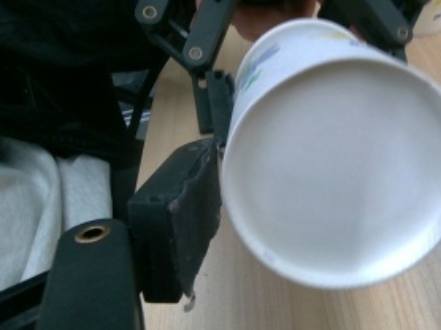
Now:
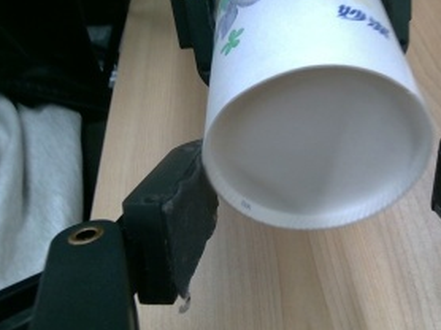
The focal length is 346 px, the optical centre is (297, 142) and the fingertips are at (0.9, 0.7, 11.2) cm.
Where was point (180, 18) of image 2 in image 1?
[201, 106]
